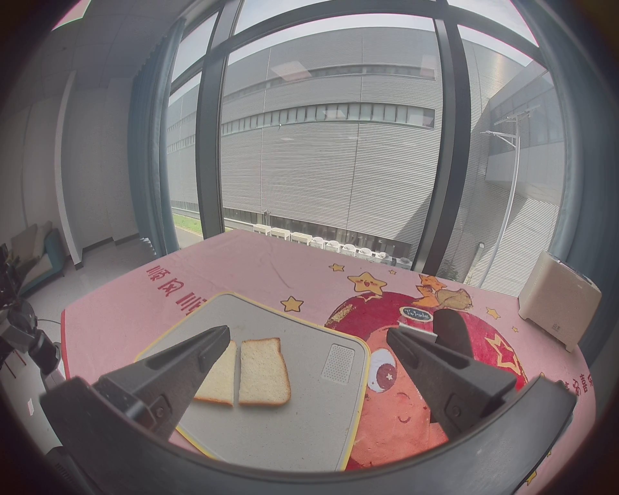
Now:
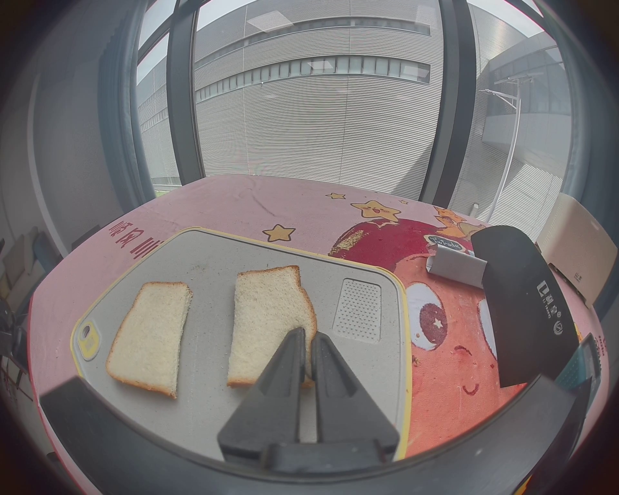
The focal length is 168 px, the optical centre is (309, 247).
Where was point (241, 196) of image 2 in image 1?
[262, 261]
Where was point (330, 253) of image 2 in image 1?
[325, 324]
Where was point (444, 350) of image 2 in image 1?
[390, 393]
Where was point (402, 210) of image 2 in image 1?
[388, 282]
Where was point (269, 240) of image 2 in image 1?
[285, 310]
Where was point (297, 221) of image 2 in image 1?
[305, 294]
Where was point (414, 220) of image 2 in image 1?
[396, 293]
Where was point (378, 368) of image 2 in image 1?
[344, 398]
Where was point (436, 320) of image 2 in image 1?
[388, 374]
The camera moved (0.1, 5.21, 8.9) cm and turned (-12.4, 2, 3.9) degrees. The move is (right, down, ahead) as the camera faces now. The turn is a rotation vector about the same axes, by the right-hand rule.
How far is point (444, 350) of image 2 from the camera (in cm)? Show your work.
Same point in image 1: (390, 393)
Lens distortion: too large to triangulate
Estimated depth: about 8.3 cm
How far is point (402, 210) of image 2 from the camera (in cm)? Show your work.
Same point in image 1: (388, 282)
Lens distortion: too large to triangulate
Estimated depth: about 26.3 cm
